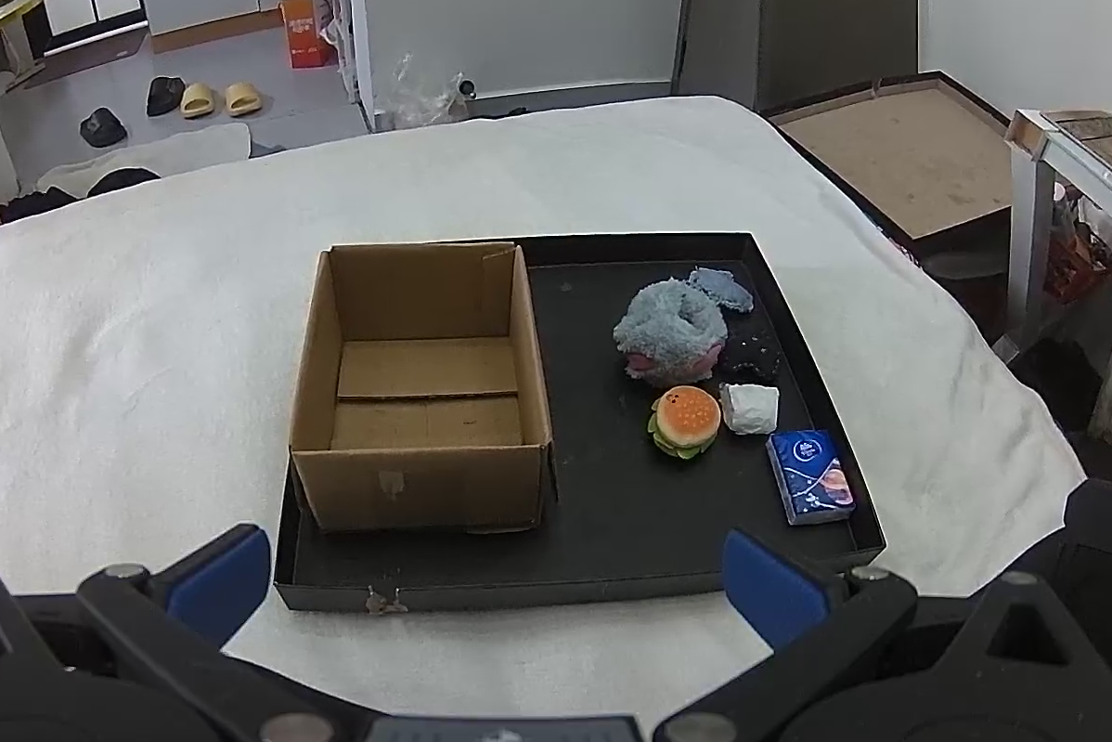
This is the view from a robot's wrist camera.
Q1. In relation to the burger toy, is the brown board @ column 916, row 165 right or left in the image?
A1. right

Q2. For the brown board @ column 916, row 165, the stationary target, which direction must the black tray @ column 601, row 546 be moved horizontally in the image?
A2. right

Q3. To end up at the black tray @ column 601, row 546, does the brown board @ column 916, row 165 have to move farther from the camera or closer to it?
A3. closer

Q4. With the gripper fingers opening to 0.02 metres, is the burger toy narrow enough to fit between them? Return a boolean.
A4. False

Q5. in this photo, which way does the brown board @ column 916, row 165 have to slide to end up at the fluffy blue-grey plush: right or left?
A5. left

Q6. Someone wants to drag the blue tissue pack to the black tray @ column 601, row 546. Do they drag it right or left in the picture?
A6. left

Q7. Looking at the burger toy, would the brown board @ column 916, row 165 have to come closer to the camera or go farther from it to end up there?
A7. closer

